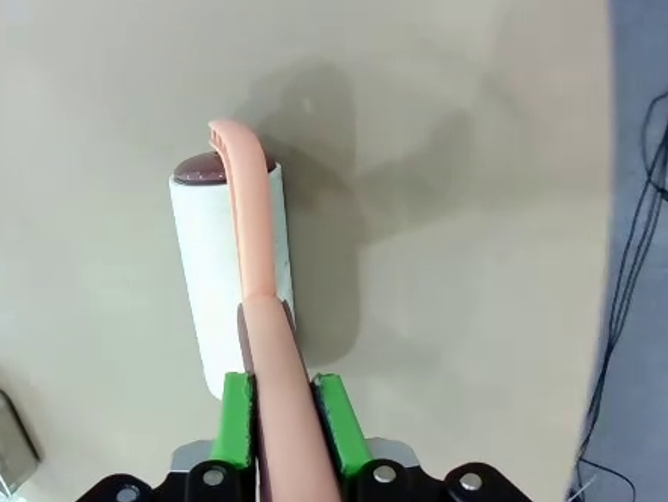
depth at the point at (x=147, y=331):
32.4 cm
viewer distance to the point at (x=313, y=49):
20.7 cm
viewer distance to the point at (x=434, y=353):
23.8 cm
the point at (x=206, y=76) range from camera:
23.4 cm
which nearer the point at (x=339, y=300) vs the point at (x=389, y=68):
the point at (x=389, y=68)
